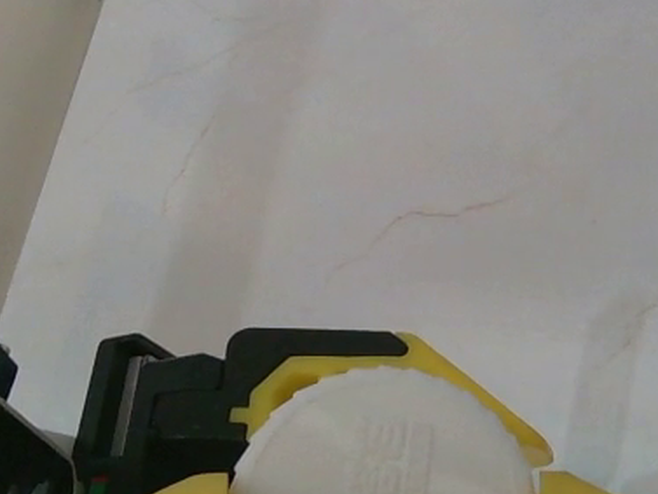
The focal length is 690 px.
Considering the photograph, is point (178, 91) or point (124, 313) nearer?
point (124, 313)

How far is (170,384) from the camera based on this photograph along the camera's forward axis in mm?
152

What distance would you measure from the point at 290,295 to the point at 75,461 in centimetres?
31.1

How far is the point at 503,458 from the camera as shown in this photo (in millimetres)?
85

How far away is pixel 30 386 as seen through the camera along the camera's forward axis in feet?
1.940

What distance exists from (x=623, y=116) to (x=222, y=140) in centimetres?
30.5

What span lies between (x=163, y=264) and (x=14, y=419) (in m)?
0.450

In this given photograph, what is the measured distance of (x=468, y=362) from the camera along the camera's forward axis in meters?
0.373

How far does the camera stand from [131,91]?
640 mm

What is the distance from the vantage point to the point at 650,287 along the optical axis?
331 mm

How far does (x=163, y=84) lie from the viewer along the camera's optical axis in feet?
2.021

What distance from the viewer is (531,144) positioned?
0.393 meters

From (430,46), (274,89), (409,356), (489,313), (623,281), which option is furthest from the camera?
(274,89)

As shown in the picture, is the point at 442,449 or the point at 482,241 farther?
the point at 482,241

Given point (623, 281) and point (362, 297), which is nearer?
point (623, 281)

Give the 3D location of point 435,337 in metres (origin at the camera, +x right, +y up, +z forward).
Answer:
(0.061, -0.052, 0.390)

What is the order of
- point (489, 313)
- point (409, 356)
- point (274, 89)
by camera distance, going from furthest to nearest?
point (274, 89)
point (489, 313)
point (409, 356)

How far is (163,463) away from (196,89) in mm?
480

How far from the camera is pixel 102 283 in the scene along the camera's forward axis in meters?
0.579

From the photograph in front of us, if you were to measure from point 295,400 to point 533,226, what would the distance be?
1.016ft

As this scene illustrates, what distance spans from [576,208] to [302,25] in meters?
0.275

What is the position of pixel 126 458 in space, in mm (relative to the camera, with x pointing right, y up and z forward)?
(-43, -45, 147)

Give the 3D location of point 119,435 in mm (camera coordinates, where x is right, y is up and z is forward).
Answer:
(-46, -42, 154)
